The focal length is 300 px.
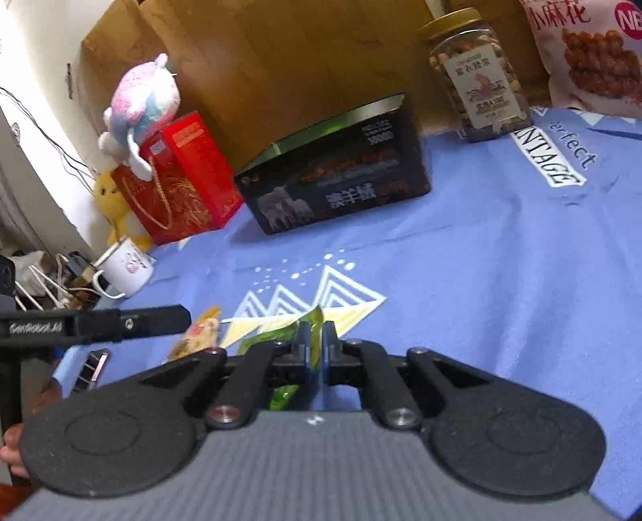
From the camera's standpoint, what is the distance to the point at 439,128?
39.2 centimetres

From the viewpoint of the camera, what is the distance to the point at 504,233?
165mm

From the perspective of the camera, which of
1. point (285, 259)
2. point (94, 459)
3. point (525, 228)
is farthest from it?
point (285, 259)

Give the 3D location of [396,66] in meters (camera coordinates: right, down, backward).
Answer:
(0.120, -0.282, -0.357)

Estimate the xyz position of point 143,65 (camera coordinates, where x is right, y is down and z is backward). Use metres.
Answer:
(-0.299, -0.339, -0.376)

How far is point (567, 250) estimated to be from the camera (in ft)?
0.420

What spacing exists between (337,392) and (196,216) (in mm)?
438

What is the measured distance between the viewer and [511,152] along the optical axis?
238 millimetres

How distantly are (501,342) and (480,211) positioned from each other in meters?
0.115

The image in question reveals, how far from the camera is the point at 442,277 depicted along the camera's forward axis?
174 mm

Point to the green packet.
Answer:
(315, 328)

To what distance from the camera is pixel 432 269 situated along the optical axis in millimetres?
184

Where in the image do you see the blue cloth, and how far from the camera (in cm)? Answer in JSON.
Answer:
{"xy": [481, 280], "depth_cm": 15.4}

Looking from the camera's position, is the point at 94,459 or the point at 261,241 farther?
the point at 261,241

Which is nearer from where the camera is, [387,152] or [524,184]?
[524,184]

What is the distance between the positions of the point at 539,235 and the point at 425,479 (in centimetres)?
17.0

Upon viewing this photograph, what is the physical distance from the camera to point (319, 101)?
430mm

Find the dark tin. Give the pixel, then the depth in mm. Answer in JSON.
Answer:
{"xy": [341, 176], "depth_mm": 281}

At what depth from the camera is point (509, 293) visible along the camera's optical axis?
13.5 centimetres

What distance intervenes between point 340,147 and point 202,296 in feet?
0.711
